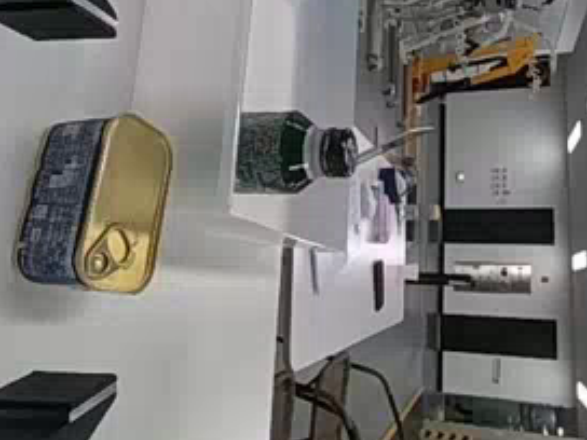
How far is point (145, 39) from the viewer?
1.143 ft

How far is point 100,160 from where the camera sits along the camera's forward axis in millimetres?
262

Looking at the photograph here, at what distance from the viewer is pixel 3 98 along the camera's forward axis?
0.847 feet

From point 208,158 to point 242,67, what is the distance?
63mm

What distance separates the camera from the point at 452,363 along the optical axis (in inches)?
294.29

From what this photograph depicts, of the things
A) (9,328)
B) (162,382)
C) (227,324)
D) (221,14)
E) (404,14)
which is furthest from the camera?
(404,14)

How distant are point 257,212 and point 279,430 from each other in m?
1.18

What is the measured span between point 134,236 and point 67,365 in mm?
92

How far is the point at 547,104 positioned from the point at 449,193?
2.00 meters

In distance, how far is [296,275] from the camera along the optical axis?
2.927ft

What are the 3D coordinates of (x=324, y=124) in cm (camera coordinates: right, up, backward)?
(4.0, 11.8, -57.2)

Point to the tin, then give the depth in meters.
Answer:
[126, 205], 0.276 meters

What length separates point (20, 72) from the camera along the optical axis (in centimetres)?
26.6

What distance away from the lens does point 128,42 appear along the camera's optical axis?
13.39 inches

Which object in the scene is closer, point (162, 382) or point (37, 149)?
point (37, 149)

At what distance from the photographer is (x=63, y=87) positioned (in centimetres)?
29.2

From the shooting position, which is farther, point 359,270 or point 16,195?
point 359,270

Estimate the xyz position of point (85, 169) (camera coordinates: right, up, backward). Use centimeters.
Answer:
(-11.1, 2.7, -26.2)
